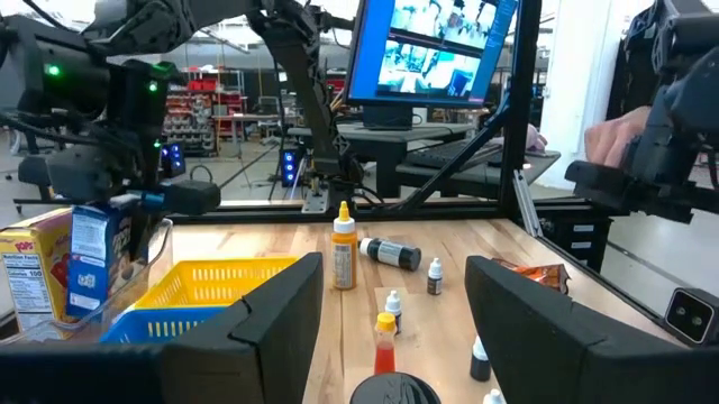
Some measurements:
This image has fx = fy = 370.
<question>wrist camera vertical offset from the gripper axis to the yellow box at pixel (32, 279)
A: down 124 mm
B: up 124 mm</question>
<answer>A</answer>
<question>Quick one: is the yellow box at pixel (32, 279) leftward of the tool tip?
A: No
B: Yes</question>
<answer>B</answer>
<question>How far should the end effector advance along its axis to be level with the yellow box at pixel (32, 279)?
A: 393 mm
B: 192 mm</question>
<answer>B</answer>
